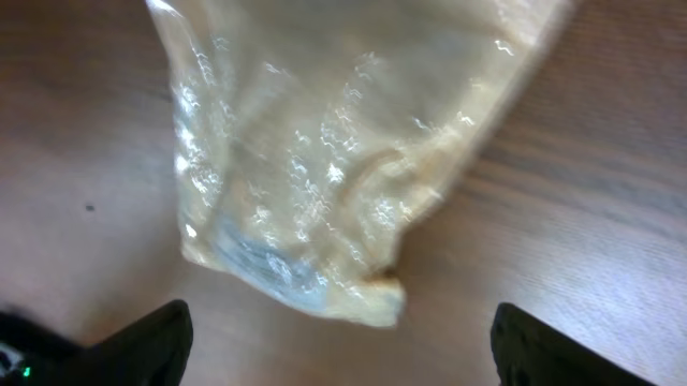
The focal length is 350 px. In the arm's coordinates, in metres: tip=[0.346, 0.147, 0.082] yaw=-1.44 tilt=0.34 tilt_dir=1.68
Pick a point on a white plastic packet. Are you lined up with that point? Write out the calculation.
White plastic packet: pixel (341, 94)
Going straight down, the gripper lands at: (403, 191)
Gap right in the picture ~ -0.033 m
Gap up in the picture ~ 0.046 m
Picture right, in the arm's axes = (cos(yaw), sin(yaw)) = (cos(-1.44), sin(-1.44)) = (0.130, -0.991)
Picture up, in the arm's axes = (-sin(yaw), cos(yaw)) = (0.991, 0.130)
Move = gap right * picture right + gap up * picture up = -0.033 * (0.130, -0.991) + 0.046 * (0.991, 0.130) = (0.041, 0.039) m
Goal = tip + move = (0.346, 0.147) + (0.041, 0.039) = (0.387, 0.186) m
Length of the move = sqrt(0.041**2 + 0.039**2) = 0.057 m
Lined up (within 0.02 m)? 0.057 >= 0.02, so no
